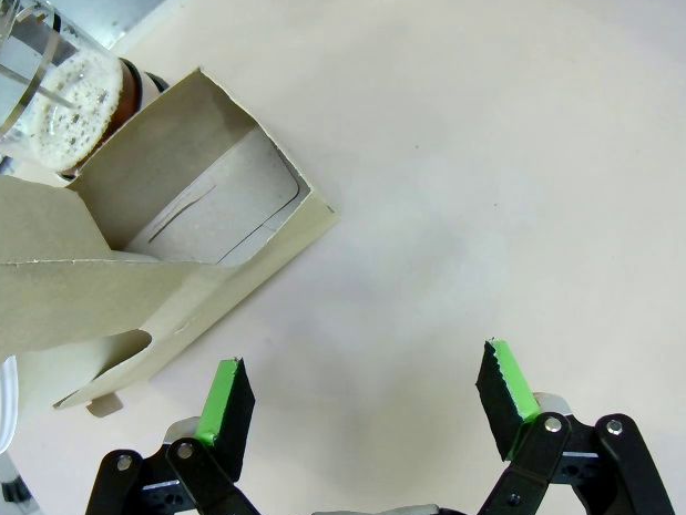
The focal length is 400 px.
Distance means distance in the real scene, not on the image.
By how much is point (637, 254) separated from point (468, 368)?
0.137m

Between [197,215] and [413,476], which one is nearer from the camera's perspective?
[413,476]

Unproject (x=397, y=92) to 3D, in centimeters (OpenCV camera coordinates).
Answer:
(3.5, -10.7, 24.4)

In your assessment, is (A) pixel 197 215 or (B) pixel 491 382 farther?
(A) pixel 197 215

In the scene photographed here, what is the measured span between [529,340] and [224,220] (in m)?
0.206

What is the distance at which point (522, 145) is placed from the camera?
9.06 inches

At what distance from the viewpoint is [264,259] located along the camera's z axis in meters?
0.202

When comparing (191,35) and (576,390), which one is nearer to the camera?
(576,390)

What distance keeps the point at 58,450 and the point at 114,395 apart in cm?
10.7

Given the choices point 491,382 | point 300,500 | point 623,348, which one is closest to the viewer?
point 491,382

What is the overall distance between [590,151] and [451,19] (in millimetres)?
131

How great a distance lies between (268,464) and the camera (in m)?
0.240

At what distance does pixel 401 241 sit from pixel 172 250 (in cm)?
15.3

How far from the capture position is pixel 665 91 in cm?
21.5

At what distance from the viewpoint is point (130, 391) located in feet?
0.848

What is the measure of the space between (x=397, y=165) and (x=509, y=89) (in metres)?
0.094

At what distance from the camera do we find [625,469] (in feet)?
0.228

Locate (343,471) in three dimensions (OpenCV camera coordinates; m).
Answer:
(0.000, 0.137, 0.233)

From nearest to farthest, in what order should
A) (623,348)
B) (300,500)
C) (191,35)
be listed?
(623,348) < (300,500) < (191,35)

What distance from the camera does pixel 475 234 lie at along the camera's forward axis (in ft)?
0.759

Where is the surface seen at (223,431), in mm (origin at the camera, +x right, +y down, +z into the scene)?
(-33, 47, 99)

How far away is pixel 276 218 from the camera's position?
0.817ft

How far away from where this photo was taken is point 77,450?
0.264m
